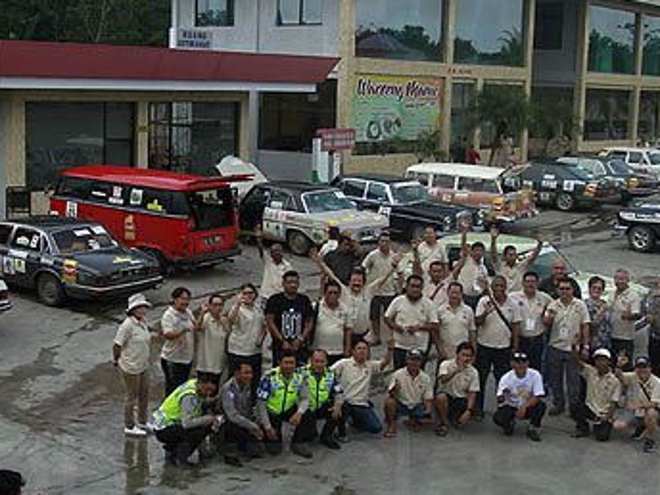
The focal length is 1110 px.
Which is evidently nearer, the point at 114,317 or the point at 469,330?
the point at 469,330

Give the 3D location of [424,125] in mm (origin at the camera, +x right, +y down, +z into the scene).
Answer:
(3178, -4065, 37101)

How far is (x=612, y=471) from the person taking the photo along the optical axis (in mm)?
10488

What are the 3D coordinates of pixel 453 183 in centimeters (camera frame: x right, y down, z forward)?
(301, -156, 2691)

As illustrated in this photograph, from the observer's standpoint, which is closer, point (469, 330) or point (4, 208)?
point (469, 330)

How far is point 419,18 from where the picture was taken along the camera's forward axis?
36.7m

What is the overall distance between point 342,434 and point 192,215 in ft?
30.0

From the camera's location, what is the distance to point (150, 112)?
27.4 meters

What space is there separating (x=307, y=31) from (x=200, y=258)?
53.7 ft

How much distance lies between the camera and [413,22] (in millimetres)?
36470

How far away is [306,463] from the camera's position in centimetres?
1069

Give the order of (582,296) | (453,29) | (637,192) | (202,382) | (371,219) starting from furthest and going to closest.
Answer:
(453,29), (637,192), (371,219), (582,296), (202,382)

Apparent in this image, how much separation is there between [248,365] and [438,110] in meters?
27.7

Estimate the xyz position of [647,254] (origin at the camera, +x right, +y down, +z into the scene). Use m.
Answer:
(7.02, 0.14, 24.22)

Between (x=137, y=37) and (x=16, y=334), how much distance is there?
45056 mm

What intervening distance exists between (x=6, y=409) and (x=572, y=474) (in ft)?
21.0

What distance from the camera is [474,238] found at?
18.0 metres

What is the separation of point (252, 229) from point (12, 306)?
7.04m

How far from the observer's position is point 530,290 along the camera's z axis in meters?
12.2

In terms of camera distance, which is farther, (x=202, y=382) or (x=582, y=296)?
(x=582, y=296)

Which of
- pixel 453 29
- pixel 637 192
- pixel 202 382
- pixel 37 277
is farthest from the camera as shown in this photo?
pixel 453 29

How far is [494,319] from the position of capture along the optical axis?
1216 cm

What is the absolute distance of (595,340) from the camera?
1251 centimetres
